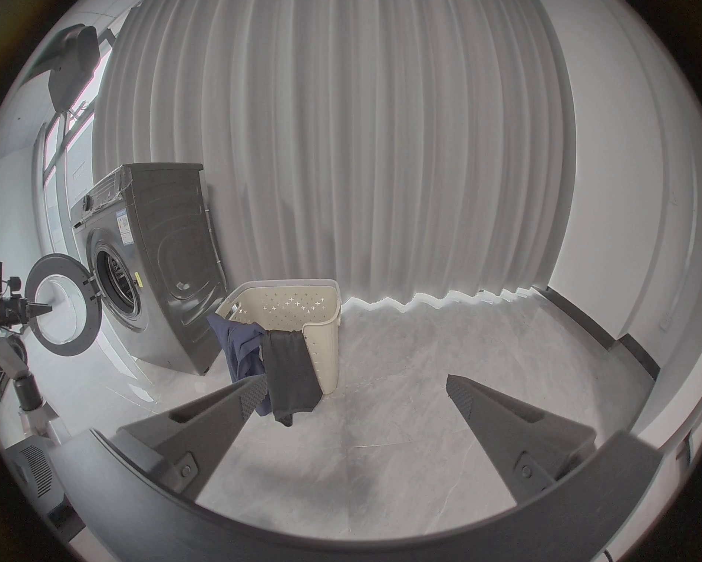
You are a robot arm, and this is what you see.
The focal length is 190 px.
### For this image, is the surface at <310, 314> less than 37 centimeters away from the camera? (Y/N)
N

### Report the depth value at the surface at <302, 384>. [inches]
Around 19.7 inches

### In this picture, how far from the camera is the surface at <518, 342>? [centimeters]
Around 78.8 centimeters

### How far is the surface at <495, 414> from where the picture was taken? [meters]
Around 0.058 meters

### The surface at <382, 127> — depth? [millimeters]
Around 709 millimeters

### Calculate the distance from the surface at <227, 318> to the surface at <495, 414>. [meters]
Around 0.703 meters

